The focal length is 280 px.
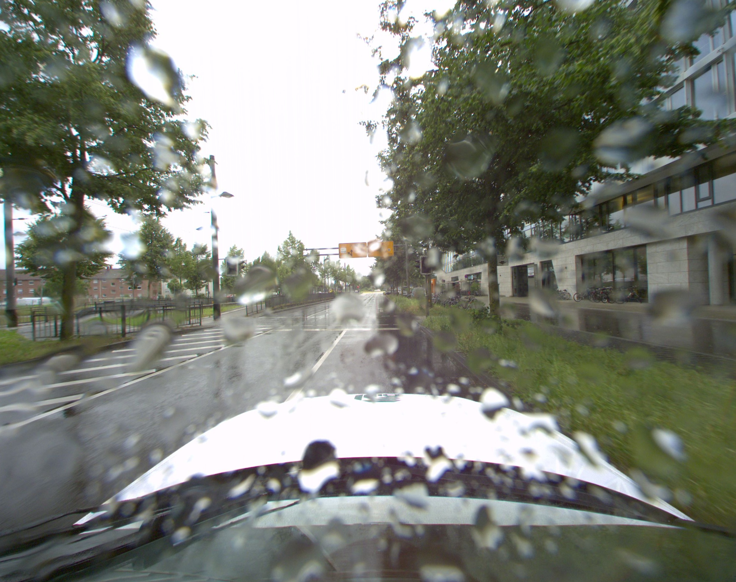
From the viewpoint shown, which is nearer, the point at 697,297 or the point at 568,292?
the point at 697,297

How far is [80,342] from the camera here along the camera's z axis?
7724 millimetres

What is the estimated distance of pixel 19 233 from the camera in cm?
1470

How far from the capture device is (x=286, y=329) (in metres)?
11.0

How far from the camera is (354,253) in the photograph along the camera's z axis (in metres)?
32.1

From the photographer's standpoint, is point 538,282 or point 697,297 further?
point 538,282

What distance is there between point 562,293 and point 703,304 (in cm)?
944

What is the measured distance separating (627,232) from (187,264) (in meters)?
37.3

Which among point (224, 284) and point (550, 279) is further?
point (224, 284)

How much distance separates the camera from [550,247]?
2573 centimetres

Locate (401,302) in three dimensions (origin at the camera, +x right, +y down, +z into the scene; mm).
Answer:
(2393, 1092, 23246)

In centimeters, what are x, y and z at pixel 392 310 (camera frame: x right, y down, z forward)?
(446, 475, 6248)

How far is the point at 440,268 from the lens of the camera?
7118 cm

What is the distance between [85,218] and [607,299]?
87.2 ft

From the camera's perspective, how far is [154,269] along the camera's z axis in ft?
121

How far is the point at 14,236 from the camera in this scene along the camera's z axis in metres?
14.8

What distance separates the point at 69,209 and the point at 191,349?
5.33 metres

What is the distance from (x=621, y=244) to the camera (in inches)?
717

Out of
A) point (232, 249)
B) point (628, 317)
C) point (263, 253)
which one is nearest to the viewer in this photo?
point (628, 317)

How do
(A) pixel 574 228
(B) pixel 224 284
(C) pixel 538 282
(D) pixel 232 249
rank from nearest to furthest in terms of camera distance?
(A) pixel 574 228, (C) pixel 538 282, (D) pixel 232 249, (B) pixel 224 284

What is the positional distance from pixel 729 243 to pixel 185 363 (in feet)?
81.2

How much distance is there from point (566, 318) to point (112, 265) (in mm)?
45043

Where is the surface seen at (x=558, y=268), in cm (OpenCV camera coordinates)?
(1661, -184, 2463)
